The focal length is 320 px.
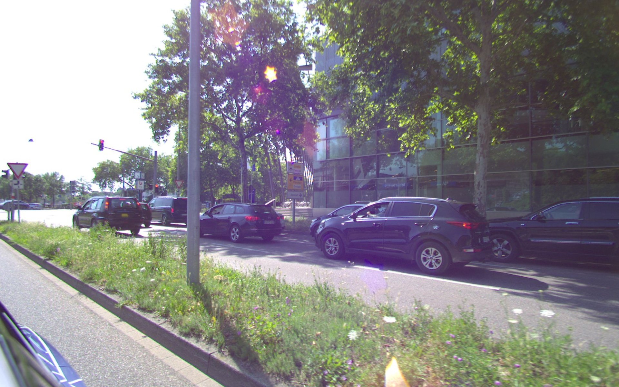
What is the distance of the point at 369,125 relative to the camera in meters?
17.6

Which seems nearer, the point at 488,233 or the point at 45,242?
the point at 488,233

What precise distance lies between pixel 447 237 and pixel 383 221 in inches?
56.3

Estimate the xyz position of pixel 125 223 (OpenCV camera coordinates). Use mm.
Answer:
(-7482, 1273, 13455)

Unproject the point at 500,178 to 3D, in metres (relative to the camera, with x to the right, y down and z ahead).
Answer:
(36.63, -2.50, 60.03)

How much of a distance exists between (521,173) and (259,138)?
18.2m

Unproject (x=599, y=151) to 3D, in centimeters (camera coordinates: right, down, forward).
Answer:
(1953, -264, 2130)

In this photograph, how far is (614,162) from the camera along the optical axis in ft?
55.7

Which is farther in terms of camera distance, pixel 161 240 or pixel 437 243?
pixel 161 240

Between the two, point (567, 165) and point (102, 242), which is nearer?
point (102, 242)

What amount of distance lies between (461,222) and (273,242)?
6990mm

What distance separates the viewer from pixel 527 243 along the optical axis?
27.7 feet

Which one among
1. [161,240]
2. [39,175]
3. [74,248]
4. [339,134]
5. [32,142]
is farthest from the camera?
[39,175]

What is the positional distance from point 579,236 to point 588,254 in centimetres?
45

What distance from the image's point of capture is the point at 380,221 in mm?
7636

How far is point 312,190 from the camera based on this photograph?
3101cm

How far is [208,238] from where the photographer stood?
12.9 meters

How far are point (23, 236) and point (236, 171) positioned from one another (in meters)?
46.9

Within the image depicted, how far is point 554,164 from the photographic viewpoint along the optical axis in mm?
18697

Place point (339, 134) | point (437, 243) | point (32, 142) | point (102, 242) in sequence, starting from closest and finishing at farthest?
1. point (437, 243)
2. point (102, 242)
3. point (339, 134)
4. point (32, 142)

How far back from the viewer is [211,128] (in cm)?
2401

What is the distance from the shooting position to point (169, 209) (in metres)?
20.7

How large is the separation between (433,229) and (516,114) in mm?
13660
